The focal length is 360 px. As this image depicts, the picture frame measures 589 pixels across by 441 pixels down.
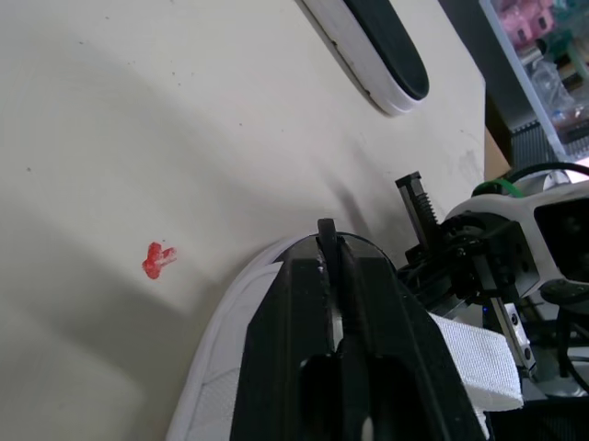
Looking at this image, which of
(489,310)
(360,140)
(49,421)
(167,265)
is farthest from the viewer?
(360,140)

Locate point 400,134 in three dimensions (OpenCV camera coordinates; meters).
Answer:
(0.095, -0.078, 0.322)

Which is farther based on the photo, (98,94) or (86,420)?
(98,94)

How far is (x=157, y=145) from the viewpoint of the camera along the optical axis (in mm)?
149

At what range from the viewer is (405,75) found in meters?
0.30

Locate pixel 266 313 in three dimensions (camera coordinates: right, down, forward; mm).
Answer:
(-5, 17, 69)

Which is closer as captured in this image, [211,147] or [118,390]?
[118,390]

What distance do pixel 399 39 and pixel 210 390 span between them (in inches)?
12.57

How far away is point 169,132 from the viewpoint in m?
0.15

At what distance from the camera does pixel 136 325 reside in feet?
0.40

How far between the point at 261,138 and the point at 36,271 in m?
0.12

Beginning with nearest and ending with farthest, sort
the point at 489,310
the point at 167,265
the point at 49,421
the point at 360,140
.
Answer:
1. the point at 49,421
2. the point at 167,265
3. the point at 489,310
4. the point at 360,140

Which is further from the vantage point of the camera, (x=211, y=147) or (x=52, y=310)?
(x=211, y=147)

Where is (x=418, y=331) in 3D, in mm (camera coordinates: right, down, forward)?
(22, 19, 65)

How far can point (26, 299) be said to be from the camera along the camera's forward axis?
103mm

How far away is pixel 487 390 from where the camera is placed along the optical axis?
0.11 meters

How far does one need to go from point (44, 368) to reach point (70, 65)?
0.346 ft

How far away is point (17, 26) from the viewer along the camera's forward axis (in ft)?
0.41

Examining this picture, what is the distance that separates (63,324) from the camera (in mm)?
107

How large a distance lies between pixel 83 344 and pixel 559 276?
208 mm

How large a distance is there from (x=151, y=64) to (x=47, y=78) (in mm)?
45

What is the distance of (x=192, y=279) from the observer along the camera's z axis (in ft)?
0.46

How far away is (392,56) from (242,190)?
0.648 ft
